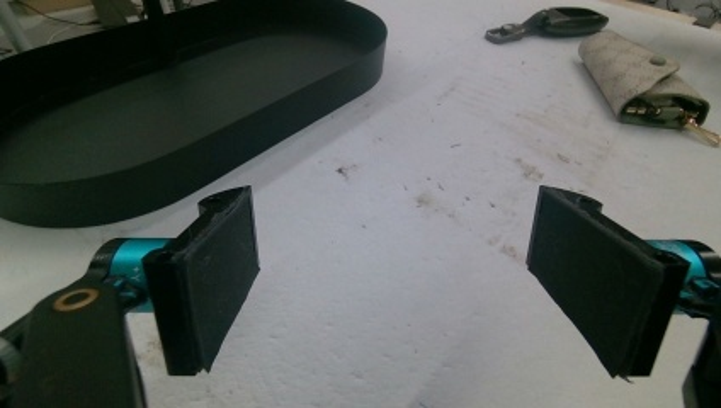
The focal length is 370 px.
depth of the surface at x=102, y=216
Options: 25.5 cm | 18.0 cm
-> 18.0 cm
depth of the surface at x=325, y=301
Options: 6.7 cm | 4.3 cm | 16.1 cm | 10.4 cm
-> 16.1 cm
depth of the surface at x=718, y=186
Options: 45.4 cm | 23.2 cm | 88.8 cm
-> 23.2 cm
